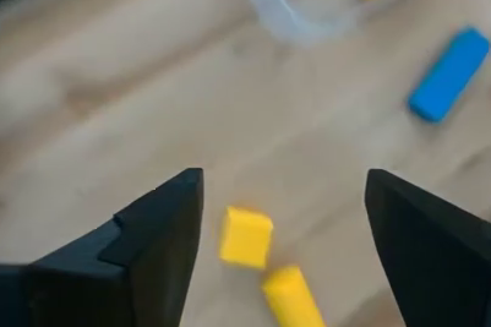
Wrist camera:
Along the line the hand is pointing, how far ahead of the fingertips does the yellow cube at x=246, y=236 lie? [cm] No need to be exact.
Around 12 cm forward.

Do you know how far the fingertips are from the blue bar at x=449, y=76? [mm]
Distance is 239 mm.

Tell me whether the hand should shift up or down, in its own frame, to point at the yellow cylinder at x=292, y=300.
You'd move down.

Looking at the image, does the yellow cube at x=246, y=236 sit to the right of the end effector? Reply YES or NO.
NO

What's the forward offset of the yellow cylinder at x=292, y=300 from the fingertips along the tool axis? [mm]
About 112 mm along the axis.

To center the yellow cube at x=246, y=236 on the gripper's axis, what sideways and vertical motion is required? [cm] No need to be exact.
The gripper should go 2 cm left and 11 cm down.

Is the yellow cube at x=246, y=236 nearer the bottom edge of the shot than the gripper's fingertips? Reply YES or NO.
YES.

